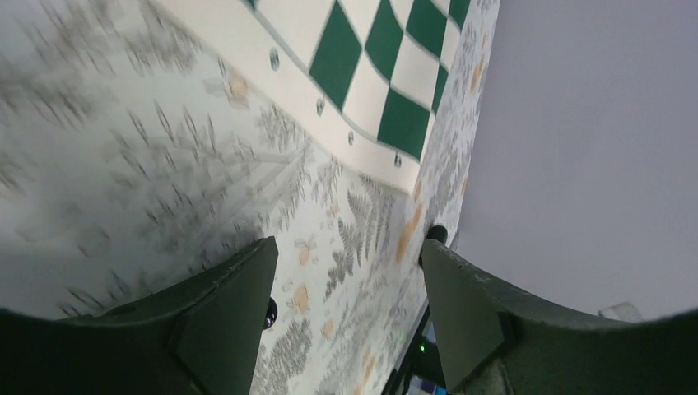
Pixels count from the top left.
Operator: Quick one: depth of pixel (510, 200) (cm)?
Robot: 71.6 centimetres
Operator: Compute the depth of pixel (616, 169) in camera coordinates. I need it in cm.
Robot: 60.0 centimetres
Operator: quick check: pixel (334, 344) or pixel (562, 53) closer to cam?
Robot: Pixel (334, 344)
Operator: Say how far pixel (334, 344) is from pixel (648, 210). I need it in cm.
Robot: 63.9 centimetres
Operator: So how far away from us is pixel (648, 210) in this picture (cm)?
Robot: 60.8 centimetres
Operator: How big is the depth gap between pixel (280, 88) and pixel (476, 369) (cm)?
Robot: 4.9 centimetres
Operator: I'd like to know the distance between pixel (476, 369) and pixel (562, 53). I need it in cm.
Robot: 62.7 centimetres
